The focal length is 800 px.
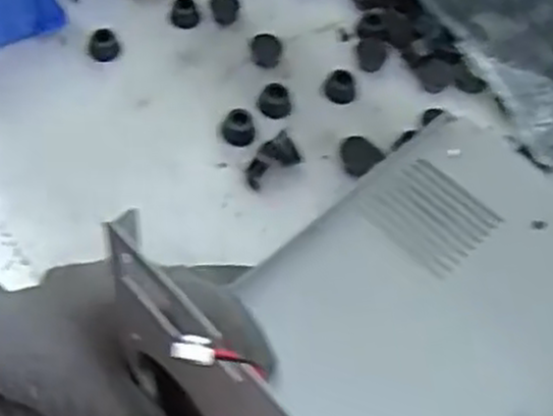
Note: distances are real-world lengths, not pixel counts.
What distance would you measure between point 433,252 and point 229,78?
184 mm

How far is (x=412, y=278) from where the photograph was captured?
45.8 cm

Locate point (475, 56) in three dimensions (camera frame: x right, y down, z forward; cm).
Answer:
(13.4, -10.4, 55.5)

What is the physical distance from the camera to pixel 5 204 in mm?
476

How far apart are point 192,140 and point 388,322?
0.172 metres

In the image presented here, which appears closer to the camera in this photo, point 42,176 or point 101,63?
point 42,176

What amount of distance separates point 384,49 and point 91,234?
0.804 ft

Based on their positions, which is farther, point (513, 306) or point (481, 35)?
point (481, 35)

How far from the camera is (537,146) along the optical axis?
0.523m

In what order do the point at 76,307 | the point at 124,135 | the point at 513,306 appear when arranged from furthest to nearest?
the point at 124,135
the point at 513,306
the point at 76,307

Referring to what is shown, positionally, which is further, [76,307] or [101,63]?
[101,63]

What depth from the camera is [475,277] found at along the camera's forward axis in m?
0.467

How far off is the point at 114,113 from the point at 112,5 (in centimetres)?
9.9

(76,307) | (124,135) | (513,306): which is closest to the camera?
(76,307)

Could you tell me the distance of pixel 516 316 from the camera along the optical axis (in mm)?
455

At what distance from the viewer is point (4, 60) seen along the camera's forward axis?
541mm

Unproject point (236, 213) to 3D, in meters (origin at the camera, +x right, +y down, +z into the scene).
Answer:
(-0.025, 0.003, 0.492)

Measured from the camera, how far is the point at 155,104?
1.759 ft

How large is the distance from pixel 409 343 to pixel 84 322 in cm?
17.1

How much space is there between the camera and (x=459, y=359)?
0.437 meters

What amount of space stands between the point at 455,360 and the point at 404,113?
0.173 m

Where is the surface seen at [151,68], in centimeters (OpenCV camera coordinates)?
(-8.8, -9.7, 55.0)

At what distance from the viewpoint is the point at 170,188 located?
49.8 centimetres
